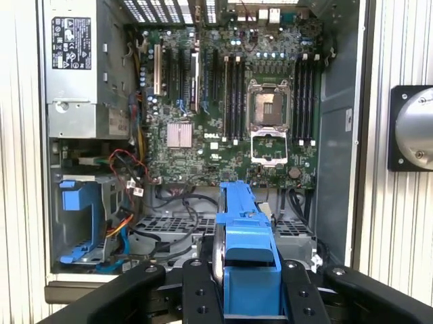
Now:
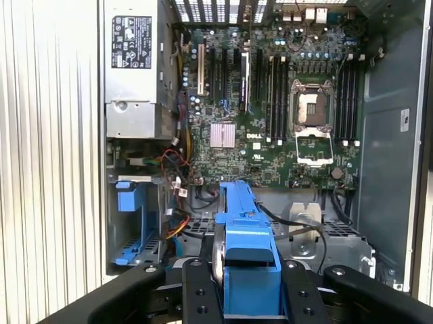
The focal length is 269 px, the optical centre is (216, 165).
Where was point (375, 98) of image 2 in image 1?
[330, 98]
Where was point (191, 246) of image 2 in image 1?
[145, 245]
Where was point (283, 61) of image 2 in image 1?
[238, 60]
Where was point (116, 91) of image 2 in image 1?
[57, 92]
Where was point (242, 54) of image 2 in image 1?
[192, 54]
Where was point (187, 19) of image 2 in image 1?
[143, 20]
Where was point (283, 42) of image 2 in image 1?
[238, 42]
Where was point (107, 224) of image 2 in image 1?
[53, 223]
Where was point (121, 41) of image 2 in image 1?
[61, 42]
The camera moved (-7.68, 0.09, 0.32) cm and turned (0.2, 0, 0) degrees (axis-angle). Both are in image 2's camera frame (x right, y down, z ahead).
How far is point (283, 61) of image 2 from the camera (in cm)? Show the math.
Same point in image 1: (238, 60)
Lens distortion: small
Corrected for the turn = (238, 60) rotated by (-0.2, 0, 0) degrees = (238, 61)
Shift in x = 238 − 283 = -45 px
Pixels from centre = 238 − 216 = 22 px
Depth = (focal length × move right − pixels from centre × move ahead) / shift = (269 × (-7.68) − 22 × 0.32) / (-45) = (-2065.92 − 7.04) / (-45) = -2072.96 / (-45) = 46.1 cm
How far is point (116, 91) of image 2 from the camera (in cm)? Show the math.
Same point in image 1: (57, 92)
Lens distortion: small
Corrected for the turn = (57, 92) rotated by (-0.2, 0, 0) degrees = (57, 93)
Shift in x = 57 − 116 = -59 px
Pixels from centre = 57 − 216 = -159 px
Depth = (focal length × move right − pixels from centre × move ahead) / shift = (269 × (-7.68) − (-159) × 0.32) / (-59) = (-2065.92 − (-50.88)) / (-59) = -2015.04 / (-59) = 34.2 cm
